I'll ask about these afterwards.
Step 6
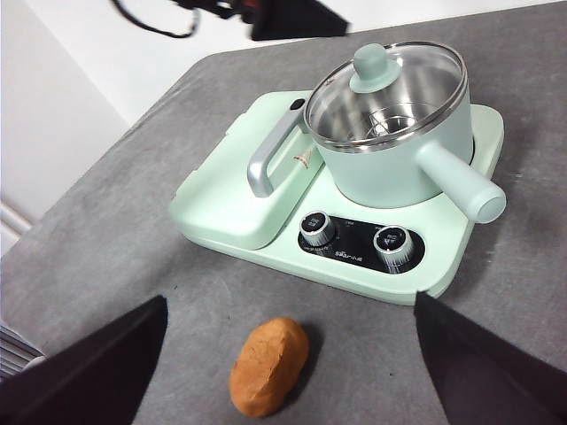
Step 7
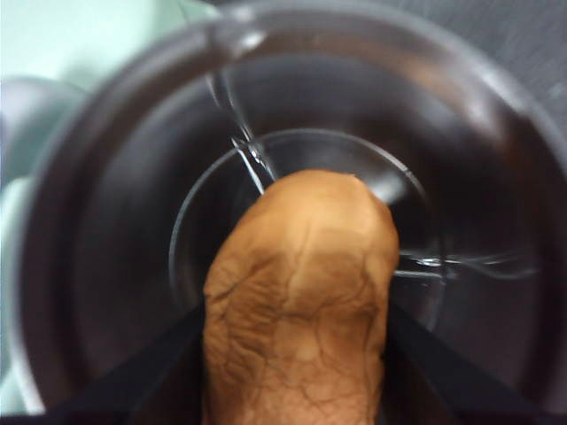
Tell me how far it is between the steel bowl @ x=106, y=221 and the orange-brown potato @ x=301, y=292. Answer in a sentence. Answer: A straight line from the steel bowl @ x=106, y=221 to the orange-brown potato @ x=301, y=292 would be 9.3cm long.
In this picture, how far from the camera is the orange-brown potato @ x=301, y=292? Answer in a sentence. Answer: By my estimate, the orange-brown potato @ x=301, y=292 is 9.3cm from the camera.
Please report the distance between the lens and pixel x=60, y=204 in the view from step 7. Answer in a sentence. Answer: The estimated depth of pixel x=60, y=204 in the view from step 7 from the camera is 12.3cm.
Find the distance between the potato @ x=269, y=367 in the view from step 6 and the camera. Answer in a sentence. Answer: Looking through the camera, the potato @ x=269, y=367 in the view from step 6 is about 36.0cm away.
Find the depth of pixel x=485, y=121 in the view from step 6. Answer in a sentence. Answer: Pixel x=485, y=121 in the view from step 6 has a depth from the camera of 43.4cm.
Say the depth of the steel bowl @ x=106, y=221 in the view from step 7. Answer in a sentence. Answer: From the lens, the steel bowl @ x=106, y=221 in the view from step 7 is about 15.1cm away.
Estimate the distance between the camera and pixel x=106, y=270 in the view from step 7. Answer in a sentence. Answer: Measured from the camera, pixel x=106, y=270 in the view from step 7 is 14.8cm away.
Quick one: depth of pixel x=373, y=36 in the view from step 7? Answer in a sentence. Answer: The distance from the camera to pixel x=373, y=36 in the view from step 7 is 13.6cm.
